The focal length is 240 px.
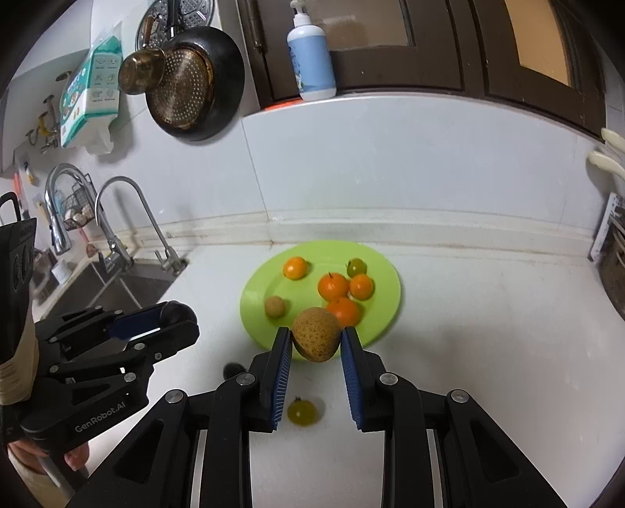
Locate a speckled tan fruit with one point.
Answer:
[316, 339]

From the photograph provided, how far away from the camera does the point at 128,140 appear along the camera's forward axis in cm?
38.3

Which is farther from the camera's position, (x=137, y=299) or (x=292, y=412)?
(x=137, y=299)

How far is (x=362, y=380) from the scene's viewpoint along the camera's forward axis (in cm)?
7.4

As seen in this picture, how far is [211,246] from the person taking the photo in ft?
1.667

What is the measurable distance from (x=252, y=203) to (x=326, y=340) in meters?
0.383

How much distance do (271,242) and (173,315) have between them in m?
0.335

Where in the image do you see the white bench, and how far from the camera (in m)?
(469, 332), 0.242 m

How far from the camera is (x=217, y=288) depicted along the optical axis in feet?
1.275

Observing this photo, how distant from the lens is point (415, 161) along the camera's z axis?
0.311 m

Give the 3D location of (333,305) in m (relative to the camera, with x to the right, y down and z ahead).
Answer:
(0.020, 0.041, 0.270)

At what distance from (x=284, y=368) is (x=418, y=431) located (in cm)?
5.8

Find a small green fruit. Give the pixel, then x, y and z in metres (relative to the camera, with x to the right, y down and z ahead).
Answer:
(356, 267), at (0.057, -0.002, 0.329)

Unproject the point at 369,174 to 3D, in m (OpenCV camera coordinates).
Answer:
(0.084, -0.147, 0.346)

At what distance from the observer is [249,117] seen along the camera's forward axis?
1.060 ft

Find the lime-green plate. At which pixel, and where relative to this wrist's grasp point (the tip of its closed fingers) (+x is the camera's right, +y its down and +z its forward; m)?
[387,309], offset (0.084, 0.011, 0.146)

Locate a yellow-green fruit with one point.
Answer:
(302, 412)

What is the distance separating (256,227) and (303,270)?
16.3 cm

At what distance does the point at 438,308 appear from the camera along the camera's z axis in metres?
0.281

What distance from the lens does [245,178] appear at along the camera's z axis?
0.403m

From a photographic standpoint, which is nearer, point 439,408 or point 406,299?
point 439,408
